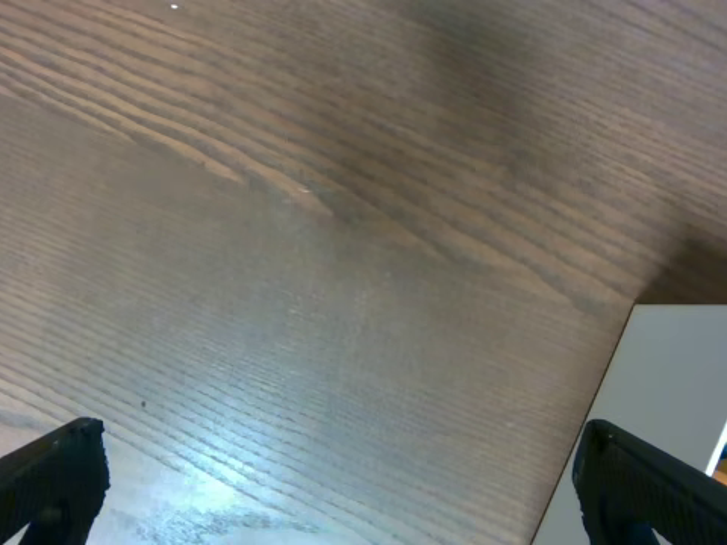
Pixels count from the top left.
Prompt: Need depth of the surface at column 439, row 429 from the camera.
Response: 307 millimetres or so.

Prompt: Estimate depth: the surface at column 674, row 133.
Response: The camera is 332 millimetres from the surface at column 674, row 133.

Prompt: Depth to the surface at column 18, row 315, please.
Response: It's about 290 millimetres away.

Prompt: I'd like the distance from the camera to the surface at column 327, row 177.
Response: It's 312 millimetres away.

Prompt: depth from camera for the surface at column 230, row 167
Response: Close to 307 millimetres.

